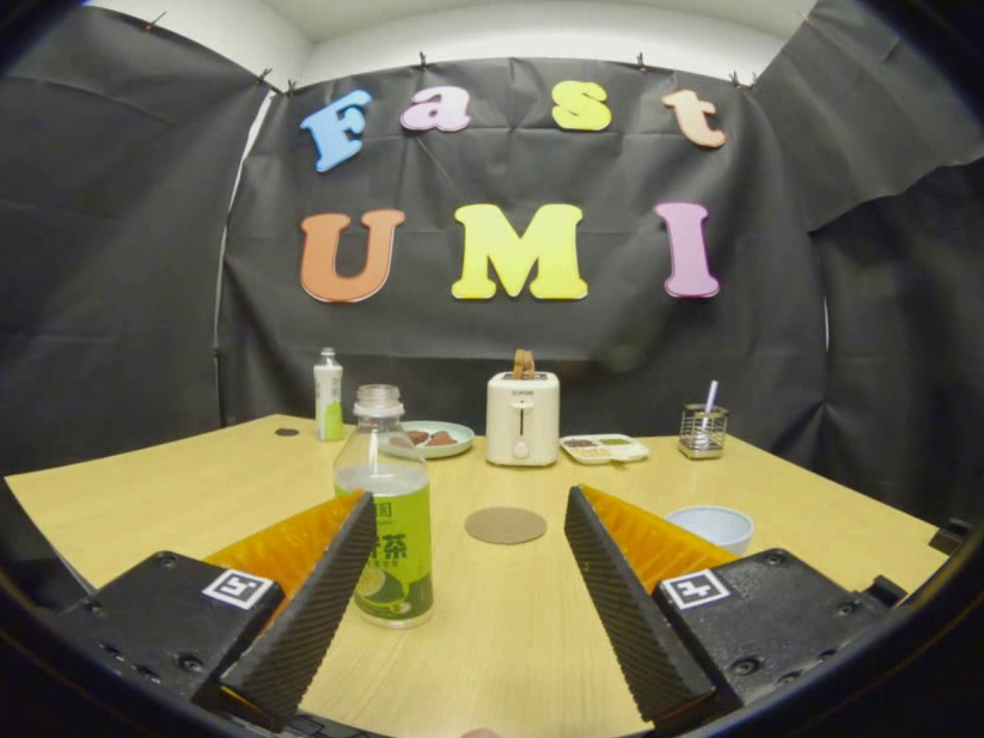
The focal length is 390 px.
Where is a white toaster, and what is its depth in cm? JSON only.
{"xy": [523, 418], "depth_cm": 62.1}
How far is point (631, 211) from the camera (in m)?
0.924
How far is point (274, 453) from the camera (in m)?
0.610
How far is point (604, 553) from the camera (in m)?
0.095
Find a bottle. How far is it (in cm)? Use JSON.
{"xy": [386, 506], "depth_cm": 19.3}
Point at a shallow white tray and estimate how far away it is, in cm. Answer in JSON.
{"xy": [604, 449], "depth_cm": 66.9}
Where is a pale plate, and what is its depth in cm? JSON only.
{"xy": [460, 443], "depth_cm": 70.3}
